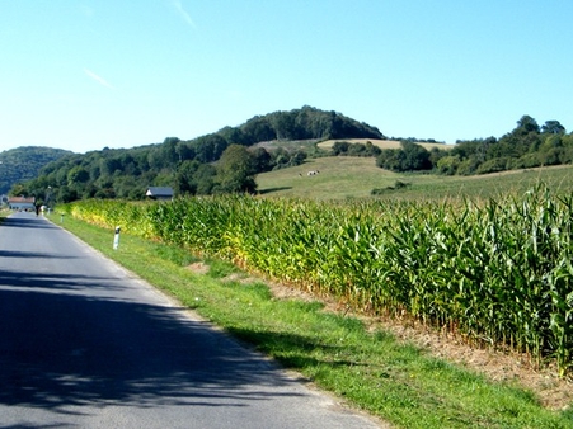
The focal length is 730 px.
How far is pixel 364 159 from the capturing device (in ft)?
214

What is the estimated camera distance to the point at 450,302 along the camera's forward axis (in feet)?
34.4

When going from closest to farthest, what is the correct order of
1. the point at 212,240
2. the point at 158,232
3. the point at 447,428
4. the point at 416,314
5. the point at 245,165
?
1. the point at 447,428
2. the point at 416,314
3. the point at 212,240
4. the point at 158,232
5. the point at 245,165

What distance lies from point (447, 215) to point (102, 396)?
21.1 feet

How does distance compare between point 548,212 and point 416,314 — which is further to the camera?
point 416,314

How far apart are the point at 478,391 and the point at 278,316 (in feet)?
18.5

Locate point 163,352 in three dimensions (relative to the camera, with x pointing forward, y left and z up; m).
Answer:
(9.52, 1.60, -1.79)

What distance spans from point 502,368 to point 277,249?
896 centimetres

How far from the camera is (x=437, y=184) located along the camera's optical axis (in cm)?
3392

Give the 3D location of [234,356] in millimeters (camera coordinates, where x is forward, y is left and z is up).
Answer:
(9515, 676, -1842)

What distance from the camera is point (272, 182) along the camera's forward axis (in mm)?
53227

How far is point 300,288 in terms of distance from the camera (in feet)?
53.9

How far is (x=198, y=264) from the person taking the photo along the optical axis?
2341 centimetres

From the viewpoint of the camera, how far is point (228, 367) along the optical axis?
28.9 feet

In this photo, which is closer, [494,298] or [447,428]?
[447,428]

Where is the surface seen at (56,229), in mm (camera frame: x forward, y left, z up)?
(51607, 16062, -1021)

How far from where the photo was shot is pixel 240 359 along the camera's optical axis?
366 inches

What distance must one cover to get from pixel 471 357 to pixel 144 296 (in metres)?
8.08

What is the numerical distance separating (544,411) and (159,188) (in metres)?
66.2

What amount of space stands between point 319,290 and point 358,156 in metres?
54.9

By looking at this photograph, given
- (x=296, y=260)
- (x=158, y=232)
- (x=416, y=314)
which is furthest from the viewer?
(x=158, y=232)

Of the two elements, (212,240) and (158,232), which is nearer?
(212,240)

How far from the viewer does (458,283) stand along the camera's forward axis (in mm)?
10155
